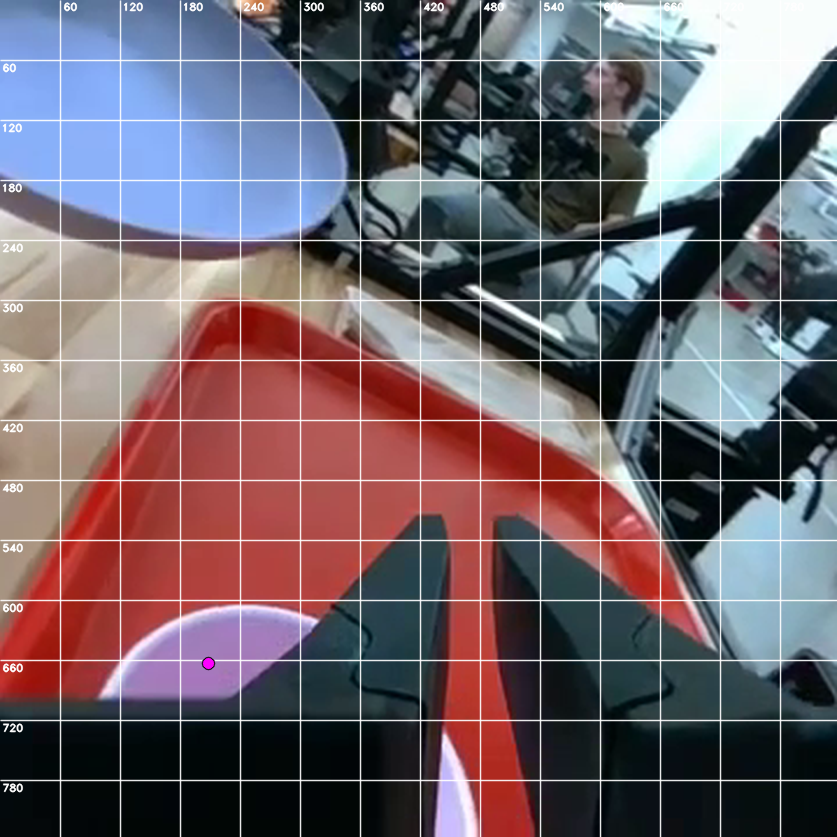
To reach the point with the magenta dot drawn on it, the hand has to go left.
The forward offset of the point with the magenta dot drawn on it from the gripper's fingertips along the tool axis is 56 millimeters.
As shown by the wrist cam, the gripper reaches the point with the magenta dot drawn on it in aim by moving down.
